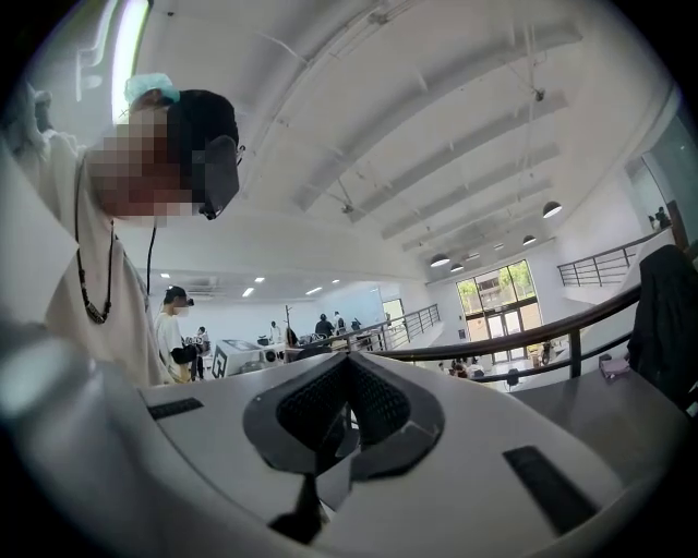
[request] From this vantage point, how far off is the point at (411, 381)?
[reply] 73 millimeters.
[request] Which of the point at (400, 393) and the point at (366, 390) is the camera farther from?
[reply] The point at (366, 390).
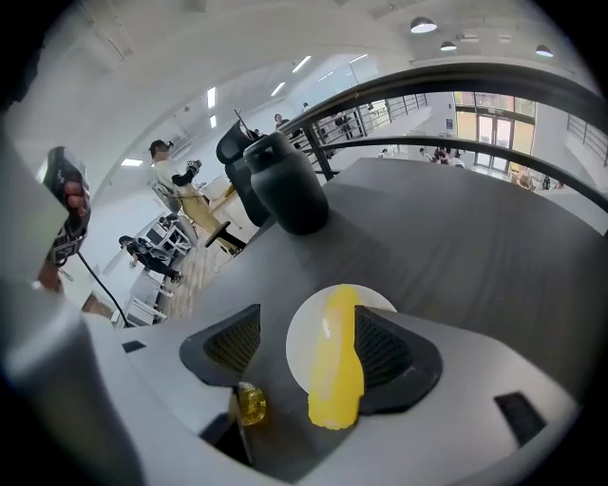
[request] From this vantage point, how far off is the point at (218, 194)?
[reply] 1498 millimeters.
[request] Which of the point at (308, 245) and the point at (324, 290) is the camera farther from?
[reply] The point at (308, 245).
